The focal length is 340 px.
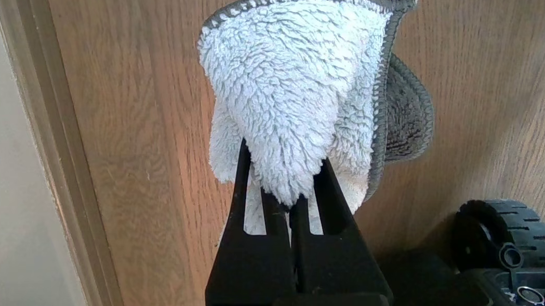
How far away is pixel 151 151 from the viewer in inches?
19.06

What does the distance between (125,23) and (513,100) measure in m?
0.523

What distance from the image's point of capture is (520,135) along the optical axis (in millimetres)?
506

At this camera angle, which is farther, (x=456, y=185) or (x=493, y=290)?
(x=456, y=185)

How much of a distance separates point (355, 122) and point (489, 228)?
441mm

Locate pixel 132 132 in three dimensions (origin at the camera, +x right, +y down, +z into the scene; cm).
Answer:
(-20.0, -2.9, 47.0)

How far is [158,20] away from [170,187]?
0.241m

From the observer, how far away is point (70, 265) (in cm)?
47.7

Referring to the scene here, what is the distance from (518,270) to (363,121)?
36.6cm

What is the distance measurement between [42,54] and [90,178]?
0.193 meters

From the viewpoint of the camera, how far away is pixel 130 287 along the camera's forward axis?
59.8 cm

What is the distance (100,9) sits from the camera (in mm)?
398

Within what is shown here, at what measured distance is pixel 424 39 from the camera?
0.441 meters

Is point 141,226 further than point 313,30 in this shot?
Yes

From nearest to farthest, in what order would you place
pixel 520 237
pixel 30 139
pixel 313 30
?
pixel 313 30
pixel 30 139
pixel 520 237

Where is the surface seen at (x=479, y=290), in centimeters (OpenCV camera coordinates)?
(20.6, 13.8, 35.4)

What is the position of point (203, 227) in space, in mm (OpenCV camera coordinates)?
(-114, 123, 550)

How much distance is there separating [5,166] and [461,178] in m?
0.602

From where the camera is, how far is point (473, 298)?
350 millimetres

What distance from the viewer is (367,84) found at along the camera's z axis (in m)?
0.121

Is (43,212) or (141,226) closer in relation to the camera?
(43,212)

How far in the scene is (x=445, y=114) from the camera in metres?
0.486

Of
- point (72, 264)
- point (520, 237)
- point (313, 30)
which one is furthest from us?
point (72, 264)
